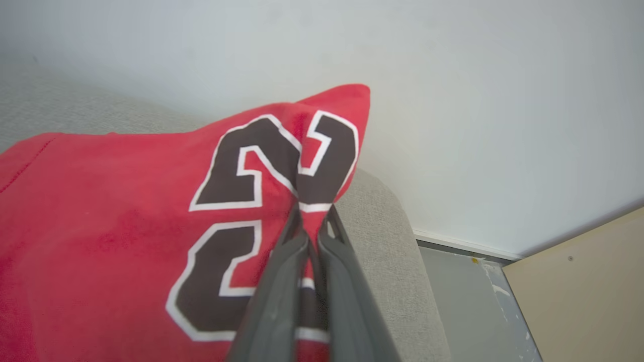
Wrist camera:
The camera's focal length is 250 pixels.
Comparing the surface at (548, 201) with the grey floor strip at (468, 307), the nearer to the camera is the surface at (548, 201).
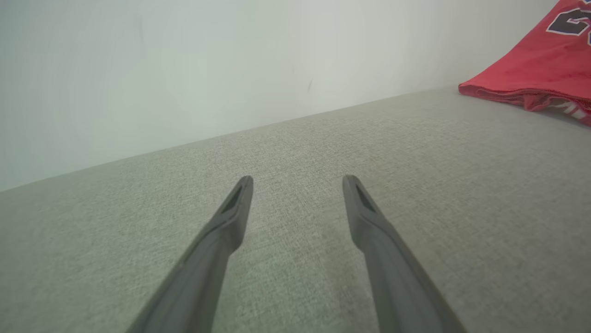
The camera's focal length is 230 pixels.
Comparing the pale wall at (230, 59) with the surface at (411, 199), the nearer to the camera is the surface at (411, 199).
